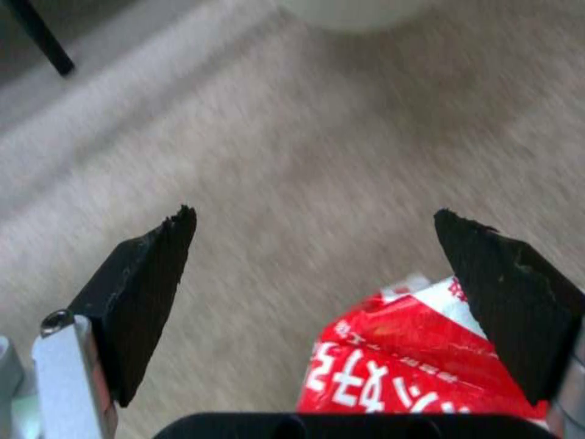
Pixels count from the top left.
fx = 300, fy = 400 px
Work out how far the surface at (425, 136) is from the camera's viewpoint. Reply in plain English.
Depth: 20.7 cm.
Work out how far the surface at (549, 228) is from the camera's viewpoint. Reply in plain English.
Depth: 15.4 cm.
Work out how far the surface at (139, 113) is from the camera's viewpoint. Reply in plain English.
Depth: 34.6 cm.
